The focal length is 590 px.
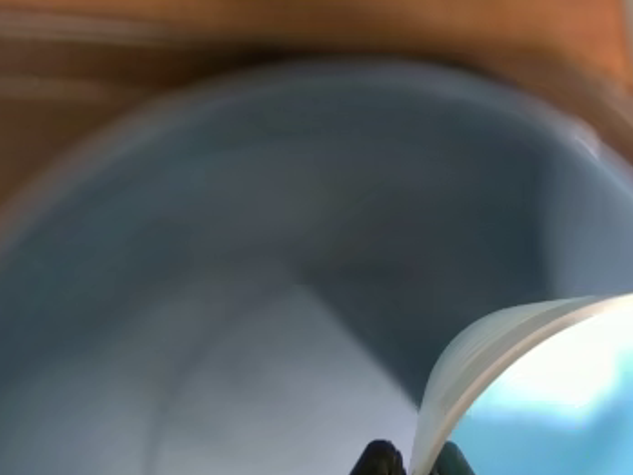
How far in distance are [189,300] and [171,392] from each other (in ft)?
0.08

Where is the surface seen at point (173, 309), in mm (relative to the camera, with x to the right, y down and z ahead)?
(-38, 20, 167)

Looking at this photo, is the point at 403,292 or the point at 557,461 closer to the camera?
the point at 557,461

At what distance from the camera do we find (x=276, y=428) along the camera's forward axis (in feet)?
0.55

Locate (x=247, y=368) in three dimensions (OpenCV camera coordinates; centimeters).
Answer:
(-1.9, 3.7, 16.9)

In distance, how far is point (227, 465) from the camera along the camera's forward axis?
163 mm

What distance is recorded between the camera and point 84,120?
0.17 meters

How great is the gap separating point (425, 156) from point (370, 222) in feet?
0.09

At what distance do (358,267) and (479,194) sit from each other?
1.79 inches

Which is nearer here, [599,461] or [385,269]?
[599,461]

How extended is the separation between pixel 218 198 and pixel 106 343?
0.05 m

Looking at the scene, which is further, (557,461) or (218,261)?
(218,261)

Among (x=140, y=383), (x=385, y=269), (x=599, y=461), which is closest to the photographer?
(x=599, y=461)

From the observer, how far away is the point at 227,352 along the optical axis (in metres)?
0.17

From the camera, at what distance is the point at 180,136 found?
6.67 inches

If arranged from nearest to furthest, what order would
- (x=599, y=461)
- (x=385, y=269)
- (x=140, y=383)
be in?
(x=599, y=461) < (x=140, y=383) < (x=385, y=269)

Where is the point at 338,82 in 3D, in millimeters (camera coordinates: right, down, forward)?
(7, -47, 182)

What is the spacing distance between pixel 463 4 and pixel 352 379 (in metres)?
0.13

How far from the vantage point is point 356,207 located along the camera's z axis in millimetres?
181

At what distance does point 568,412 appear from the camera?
14.1cm

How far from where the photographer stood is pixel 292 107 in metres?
0.18

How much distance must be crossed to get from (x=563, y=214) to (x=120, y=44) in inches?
5.57

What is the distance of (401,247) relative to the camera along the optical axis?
18.3cm
